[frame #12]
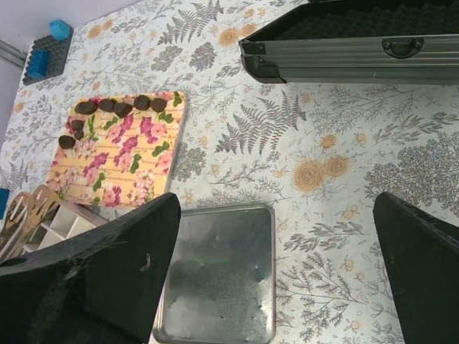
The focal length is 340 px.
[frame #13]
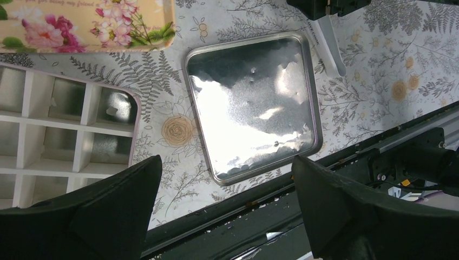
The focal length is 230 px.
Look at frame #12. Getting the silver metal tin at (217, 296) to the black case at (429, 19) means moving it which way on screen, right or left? Right
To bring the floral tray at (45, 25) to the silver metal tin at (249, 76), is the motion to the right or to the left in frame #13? Right
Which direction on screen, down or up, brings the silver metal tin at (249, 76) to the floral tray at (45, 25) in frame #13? Up
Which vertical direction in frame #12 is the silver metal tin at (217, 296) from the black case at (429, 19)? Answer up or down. Down
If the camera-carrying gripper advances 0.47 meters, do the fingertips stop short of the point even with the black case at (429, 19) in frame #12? No
